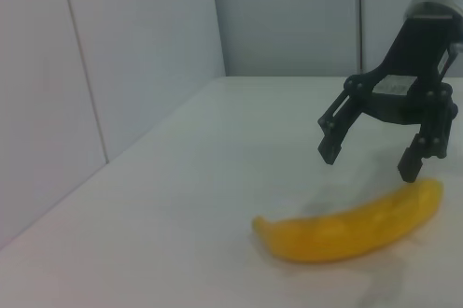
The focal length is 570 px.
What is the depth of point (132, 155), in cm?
70.9
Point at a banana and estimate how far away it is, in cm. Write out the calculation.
Position in the image: (348, 234)
Edge pixels: (265, 246), (438, 207)
Span in pixels = √((438 − 265)² + (246 − 207)²) = 177 px
Actual span ≈ 16.0 cm
Distance = focal length × actual span ÷ span in pixels = 570 × 16.0 ÷ 177 = 51.5 cm
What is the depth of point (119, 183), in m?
0.642
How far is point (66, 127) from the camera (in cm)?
61.6
